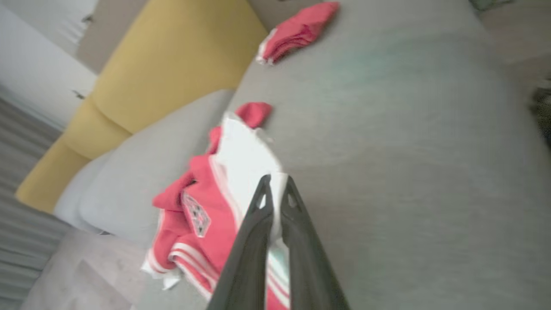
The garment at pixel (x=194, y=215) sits 246 millimetres from the camera.
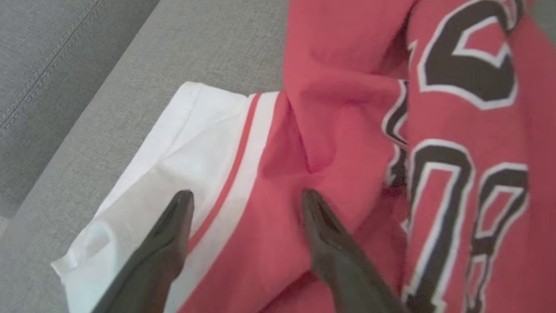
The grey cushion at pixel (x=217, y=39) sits 193 millimetres from the camera.
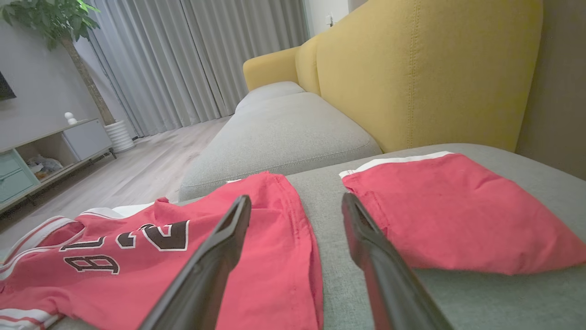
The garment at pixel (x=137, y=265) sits 250 millimetres from the camera.
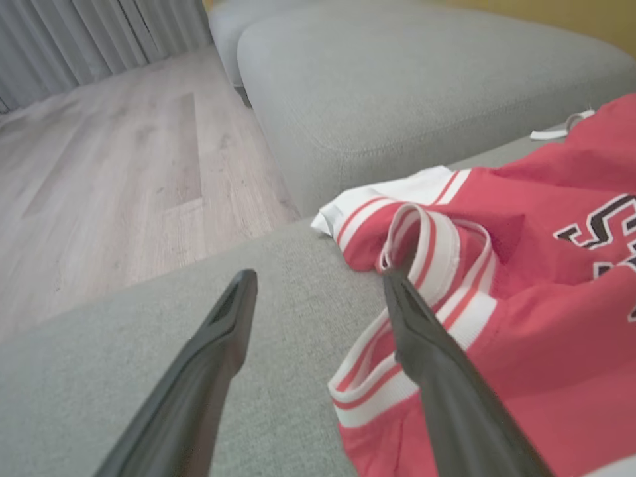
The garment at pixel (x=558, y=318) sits 128 millimetres from the camera.
